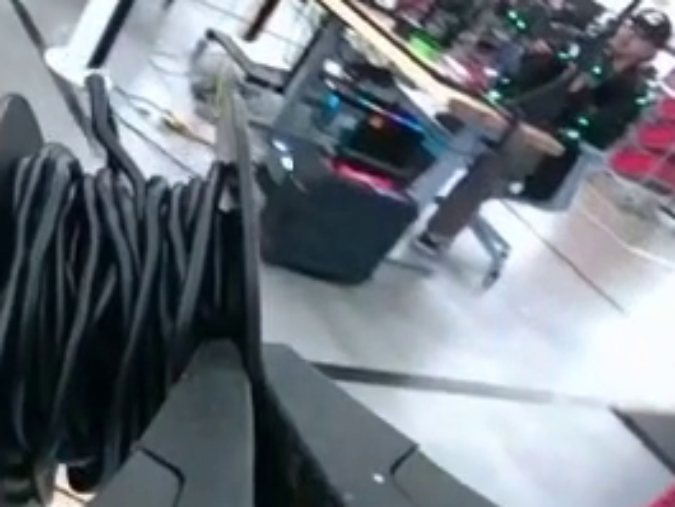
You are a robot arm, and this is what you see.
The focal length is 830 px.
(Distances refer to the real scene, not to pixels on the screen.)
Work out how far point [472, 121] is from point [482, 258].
4.4 feet.

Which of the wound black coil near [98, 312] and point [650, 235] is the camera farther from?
Point [650, 235].

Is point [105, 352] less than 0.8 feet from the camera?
Yes.

